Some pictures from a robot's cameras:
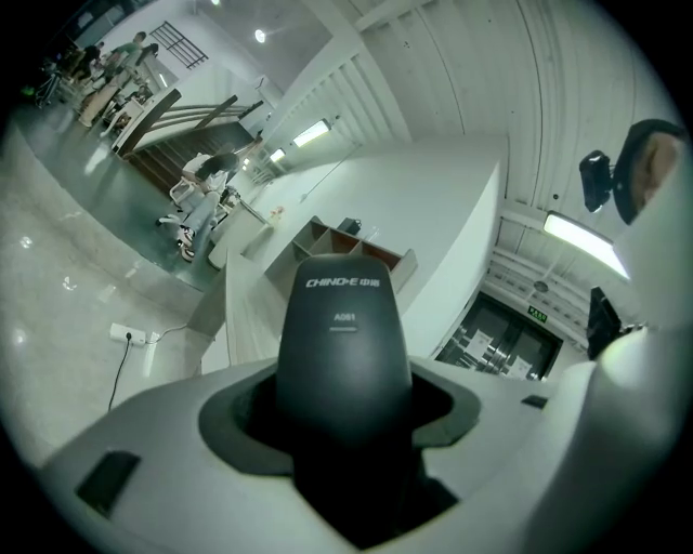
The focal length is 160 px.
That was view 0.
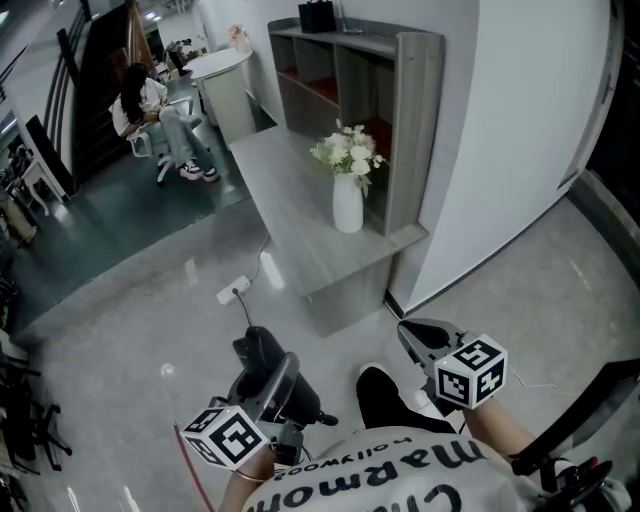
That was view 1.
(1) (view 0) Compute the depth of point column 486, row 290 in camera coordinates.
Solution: Its depth is about 8.3 feet.
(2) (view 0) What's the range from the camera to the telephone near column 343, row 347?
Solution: 0.2 feet from the camera.
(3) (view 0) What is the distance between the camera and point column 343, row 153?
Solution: That's 7.6 feet.
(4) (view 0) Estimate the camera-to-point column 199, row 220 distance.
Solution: I'd say 3.5 feet.
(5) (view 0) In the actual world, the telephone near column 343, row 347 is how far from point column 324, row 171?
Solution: approx 9.0 feet
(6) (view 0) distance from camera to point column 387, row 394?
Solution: I'd estimate 0.2 feet.
